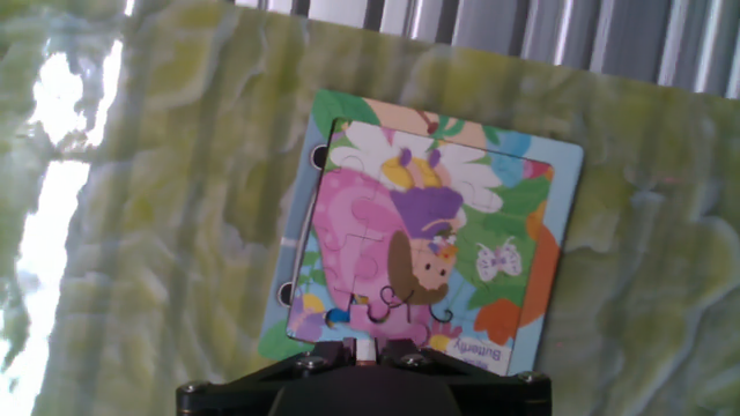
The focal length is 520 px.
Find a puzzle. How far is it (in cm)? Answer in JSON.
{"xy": [433, 215], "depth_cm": 28.4}
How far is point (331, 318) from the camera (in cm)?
28.4
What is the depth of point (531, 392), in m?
0.119
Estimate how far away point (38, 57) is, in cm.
28.4
